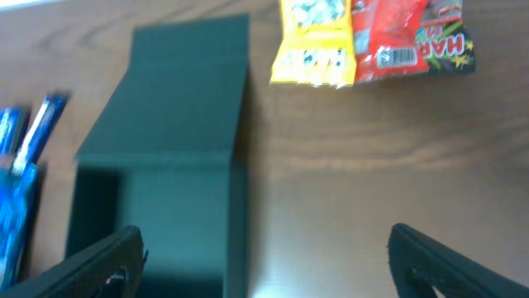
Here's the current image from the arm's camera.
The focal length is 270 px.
The forward offset of the yellow packet from the gripper's fingertips along the gripper's axis is 29.6 centimeters.
Aligning the TCP with the yellow packet requires a shift to the right.
Seen from the wrist camera, the yellow packet sits off the gripper axis vertically, at 2.7 centimeters up.
